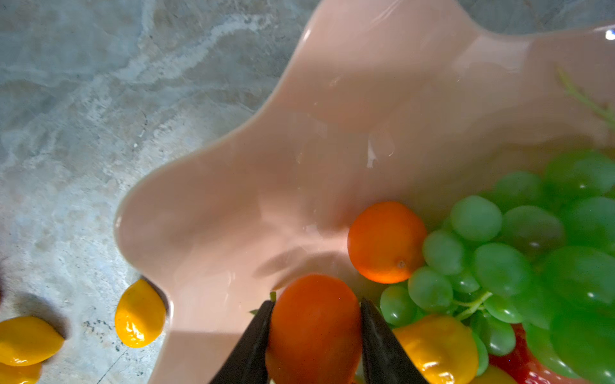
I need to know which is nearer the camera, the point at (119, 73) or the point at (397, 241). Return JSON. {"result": "point at (397, 241)"}
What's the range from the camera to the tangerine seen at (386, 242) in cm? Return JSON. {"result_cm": 10.4}
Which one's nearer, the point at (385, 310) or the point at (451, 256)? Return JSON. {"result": "point at (451, 256)"}
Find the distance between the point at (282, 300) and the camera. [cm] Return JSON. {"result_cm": 8.1}
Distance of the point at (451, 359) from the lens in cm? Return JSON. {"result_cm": 8.7}
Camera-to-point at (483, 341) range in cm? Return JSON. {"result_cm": 10.4}
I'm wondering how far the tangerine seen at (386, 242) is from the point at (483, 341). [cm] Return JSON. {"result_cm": 6.4}
